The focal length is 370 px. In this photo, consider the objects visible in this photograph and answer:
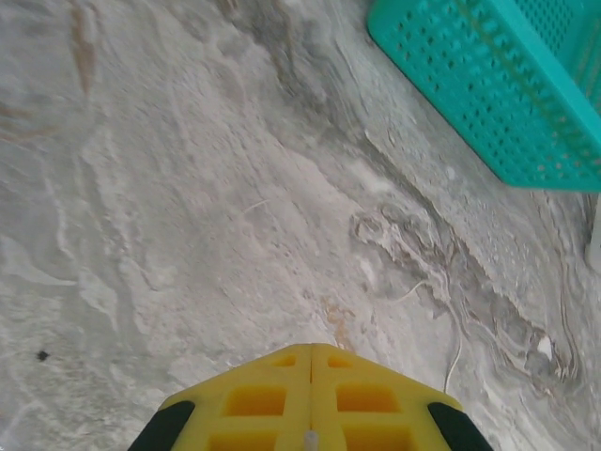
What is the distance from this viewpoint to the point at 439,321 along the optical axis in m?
0.273

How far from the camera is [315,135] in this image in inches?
9.69

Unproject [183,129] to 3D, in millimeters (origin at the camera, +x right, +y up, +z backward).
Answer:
(-69, 55, -208)

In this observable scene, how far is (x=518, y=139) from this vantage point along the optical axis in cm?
26.5

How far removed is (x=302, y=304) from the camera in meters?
0.226

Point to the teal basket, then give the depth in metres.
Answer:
(488, 104), 0.252 metres

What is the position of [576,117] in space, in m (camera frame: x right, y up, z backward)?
(0.149, 0.060, -0.201)

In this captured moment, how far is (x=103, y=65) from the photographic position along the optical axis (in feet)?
0.636

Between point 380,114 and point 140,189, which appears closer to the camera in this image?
point 140,189

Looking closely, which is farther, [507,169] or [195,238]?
[507,169]

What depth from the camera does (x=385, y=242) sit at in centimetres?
26.0

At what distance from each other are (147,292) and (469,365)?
23.7 centimetres

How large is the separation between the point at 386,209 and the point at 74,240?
192 millimetres

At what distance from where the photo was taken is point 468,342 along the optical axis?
0.283m

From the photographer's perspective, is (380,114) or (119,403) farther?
(380,114)

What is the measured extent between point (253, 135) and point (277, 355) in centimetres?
16.8

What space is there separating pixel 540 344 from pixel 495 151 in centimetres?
17.4

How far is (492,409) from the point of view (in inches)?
11.24

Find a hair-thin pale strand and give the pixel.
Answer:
(457,352)
